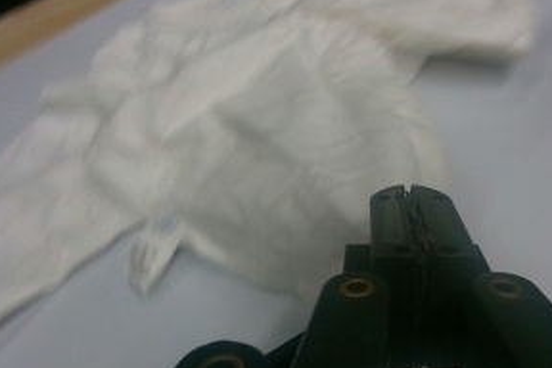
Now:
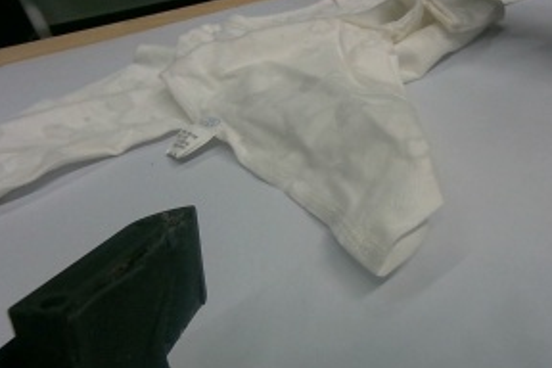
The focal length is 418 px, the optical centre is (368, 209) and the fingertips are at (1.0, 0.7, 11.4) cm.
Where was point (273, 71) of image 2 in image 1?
[227, 130]
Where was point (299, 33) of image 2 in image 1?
[251, 50]
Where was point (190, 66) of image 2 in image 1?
[120, 138]
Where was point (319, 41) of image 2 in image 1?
[277, 52]
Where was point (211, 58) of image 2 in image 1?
[144, 118]
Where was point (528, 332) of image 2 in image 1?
out of view
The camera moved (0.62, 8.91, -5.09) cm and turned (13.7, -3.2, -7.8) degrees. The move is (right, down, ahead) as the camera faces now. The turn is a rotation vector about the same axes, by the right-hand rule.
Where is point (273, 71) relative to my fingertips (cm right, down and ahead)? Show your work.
Match in image 1: (227, 130)
Lens distortion: small
With the camera's turn undone = (227, 130) rotated by (-13.7, 3.2, 7.8) degrees = (260, 215)
Parallax in y = 215 - 71 = 144 px
Pixels from centre = 215 - 209 = 6 px
Depth = (focal length · move down - pixels from centre · move ahead) / parallax = (418 · 8.91 - 6 · (-5.09)) / 144 = (3724.38 - (-30.54)) / 144 = 3754.92 / 144 = 26.1 cm
Right of the camera = (x - centre x) · depth / focal length = (273 - 368) · 26.1 / 418 = -5.9 cm
Down from the camera = (y - centre y) · depth / focal length = (71 - 209) · 26.1 / 418 = -8.6 cm
From the fingertips = (right, down, depth) - fingertips = (-5.9, -8.6, 26.1) - (1.0, 0.7, 11.4) = (-6.9, -9.3, 14.7) cm
If I closed now, would that point be between the fingertips? no
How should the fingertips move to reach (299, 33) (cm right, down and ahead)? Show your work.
Match in image 1: (251, 50)
Lens distortion: small
With the camera's turn undone = (251, 50) rotated by (-13.7, 3.2, 7.8) degrees = (297, 146)
Parallax in y = 146 - 33 = 113 px
Pixels from centre = 146 - 209 = -63 px
Depth = (focal length · move down - pixels from centre · move ahead) / parallax = (418 · 8.91 - (-63) · (-5.09)) / 113 = (3724.38 - 320.67) / 113 = 3403.71 / 113 = 30.1 cm
Right of the camera = (x - centre x) · depth / focal length = (299 - 368) · 30.1 / 418 = -5.0 cm
Down from the camera = (y - centre y) · depth / focal length = (33 - 209) · 30.1 / 418 = -12.7 cm
From the fingertips = (right, down, depth) - fingertips = (-5.0, -12.7, 30.1) - (1.0, 0.7, 11.4) = (-6.0, -13.4, 18.7) cm
If I closed now, would that point be between the fingertips? no
